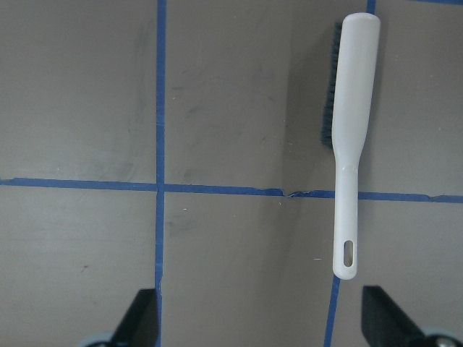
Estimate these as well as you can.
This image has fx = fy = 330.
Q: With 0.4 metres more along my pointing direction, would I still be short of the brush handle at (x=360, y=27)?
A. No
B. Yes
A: A
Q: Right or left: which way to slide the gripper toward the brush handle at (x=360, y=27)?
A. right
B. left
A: A
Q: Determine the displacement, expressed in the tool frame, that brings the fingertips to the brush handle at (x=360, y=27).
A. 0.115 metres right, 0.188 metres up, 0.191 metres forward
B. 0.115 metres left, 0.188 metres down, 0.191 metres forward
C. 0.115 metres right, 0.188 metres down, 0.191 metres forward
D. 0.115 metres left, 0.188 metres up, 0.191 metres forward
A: A
